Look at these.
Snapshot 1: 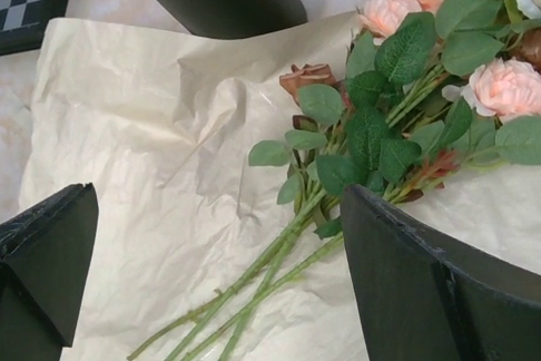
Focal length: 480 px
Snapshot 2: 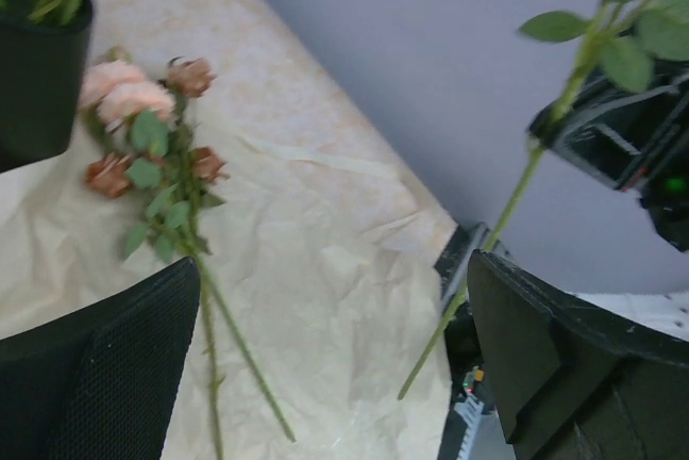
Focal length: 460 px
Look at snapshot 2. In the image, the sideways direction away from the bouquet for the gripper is right.
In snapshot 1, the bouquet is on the right.
